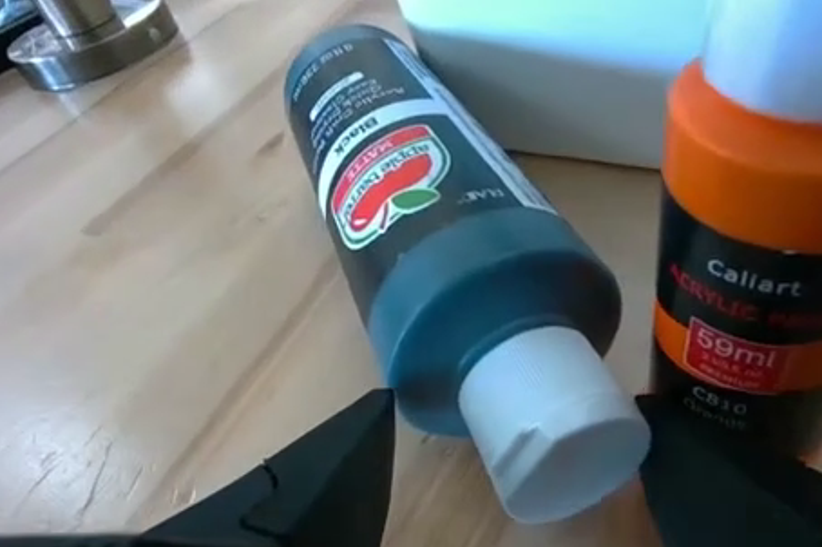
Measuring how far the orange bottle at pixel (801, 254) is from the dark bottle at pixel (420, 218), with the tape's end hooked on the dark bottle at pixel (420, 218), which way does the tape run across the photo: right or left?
Right.
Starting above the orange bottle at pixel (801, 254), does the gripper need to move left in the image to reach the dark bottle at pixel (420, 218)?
Yes.
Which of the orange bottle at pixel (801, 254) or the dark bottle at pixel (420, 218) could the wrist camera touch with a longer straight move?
The dark bottle.
